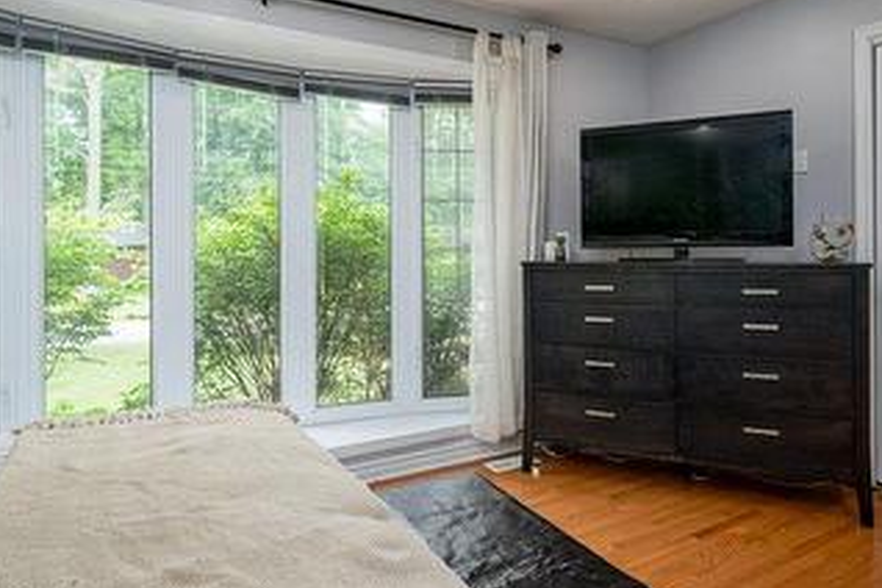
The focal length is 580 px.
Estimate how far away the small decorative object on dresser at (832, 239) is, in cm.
241.0
